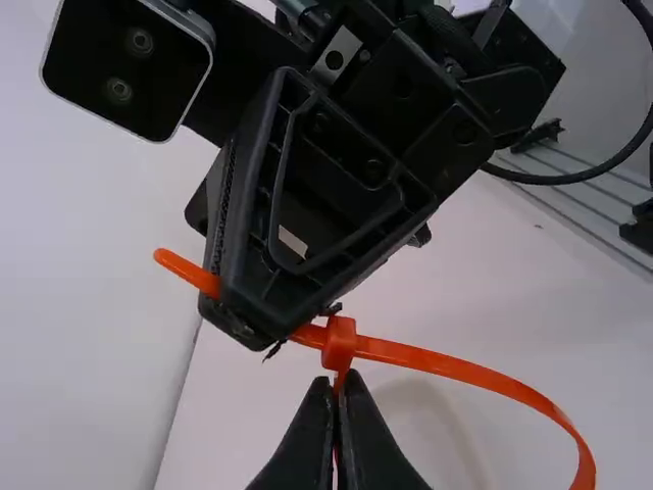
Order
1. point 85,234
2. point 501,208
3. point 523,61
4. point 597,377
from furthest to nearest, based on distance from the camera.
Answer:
1. point 501,208
2. point 85,234
3. point 597,377
4. point 523,61

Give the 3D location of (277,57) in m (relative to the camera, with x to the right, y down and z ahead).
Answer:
(-0.021, -0.069, 0.144)

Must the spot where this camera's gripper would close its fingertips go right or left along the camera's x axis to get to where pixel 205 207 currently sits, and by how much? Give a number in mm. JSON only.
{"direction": "left", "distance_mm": 48}

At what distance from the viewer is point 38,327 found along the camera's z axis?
470mm

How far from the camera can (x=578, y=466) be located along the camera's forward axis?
1.132ft

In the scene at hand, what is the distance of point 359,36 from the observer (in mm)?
128

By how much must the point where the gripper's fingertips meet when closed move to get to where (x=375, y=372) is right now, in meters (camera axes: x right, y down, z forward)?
(0.053, 0.128, 0.430)

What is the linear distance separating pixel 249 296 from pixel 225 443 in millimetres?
531

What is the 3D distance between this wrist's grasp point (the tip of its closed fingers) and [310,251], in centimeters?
4.7

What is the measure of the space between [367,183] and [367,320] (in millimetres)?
513

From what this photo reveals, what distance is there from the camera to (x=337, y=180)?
0.12 metres

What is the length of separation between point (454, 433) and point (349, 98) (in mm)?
388

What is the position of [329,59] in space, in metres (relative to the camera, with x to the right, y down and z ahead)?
(-0.002, -0.063, 0.132)

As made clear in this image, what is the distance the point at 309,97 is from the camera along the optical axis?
0.12 meters

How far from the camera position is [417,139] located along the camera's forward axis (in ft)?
0.43

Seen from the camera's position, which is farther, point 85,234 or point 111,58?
point 85,234

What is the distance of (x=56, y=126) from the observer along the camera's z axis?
65.7cm

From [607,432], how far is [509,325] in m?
0.16

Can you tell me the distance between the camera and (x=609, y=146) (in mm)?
706

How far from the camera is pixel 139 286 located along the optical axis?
2.263 feet

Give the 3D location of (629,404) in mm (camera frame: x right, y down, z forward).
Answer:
(276, 146, 370)

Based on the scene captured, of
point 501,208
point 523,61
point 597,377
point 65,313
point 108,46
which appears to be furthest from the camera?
point 501,208

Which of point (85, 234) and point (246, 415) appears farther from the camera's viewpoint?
point (85, 234)

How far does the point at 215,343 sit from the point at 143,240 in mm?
245

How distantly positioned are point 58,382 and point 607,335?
0.63 m

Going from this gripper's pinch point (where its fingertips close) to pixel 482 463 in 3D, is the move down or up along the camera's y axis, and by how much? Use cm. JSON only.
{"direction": "down", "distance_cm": 17.1}

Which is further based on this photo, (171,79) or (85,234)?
(85,234)
